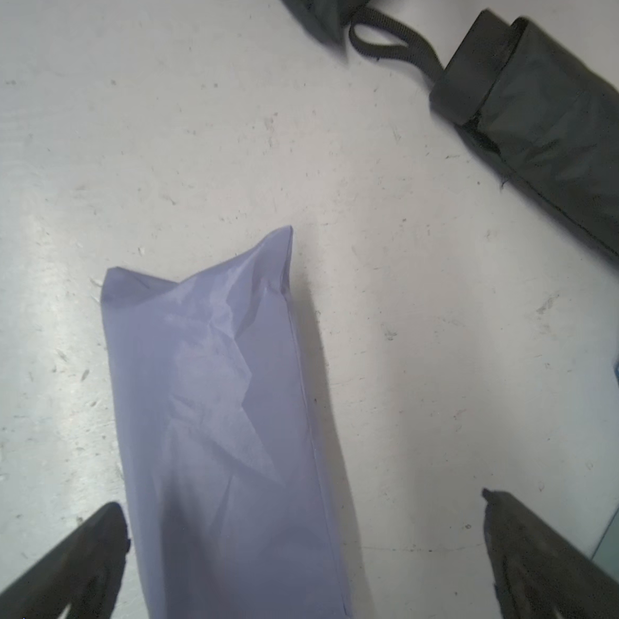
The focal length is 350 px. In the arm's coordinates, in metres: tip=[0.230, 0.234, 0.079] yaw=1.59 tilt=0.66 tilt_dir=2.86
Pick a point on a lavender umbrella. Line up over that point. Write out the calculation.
Lavender umbrella: pixel (215, 413)
Where the gripper would land: (259, 488)
Error right in the image ≈ -0.016 m
Error up in the image ≈ 0.023 m
Image right, in the arm's axes = (cos(yaw), sin(yaw)) = (cos(1.59), sin(1.59)) = (-0.019, 1.000)
Image up, in the arm's axes = (-sin(yaw), cos(yaw)) = (-1.000, -0.019)
Move = error right * image right + error up * image up = -0.016 * (-0.019, 1.000) + 0.023 * (-1.000, -0.019) = (-0.023, -0.016) m
New position = tip + move = (0.230, 0.234) + (-0.023, -0.016) = (0.207, 0.218) m
Distance to move = sqrt((-0.023)^2 + (-0.016)^2) = 0.028 m
Lined up to begin with (within 0.02 m)? 0.028 >= 0.02, so no
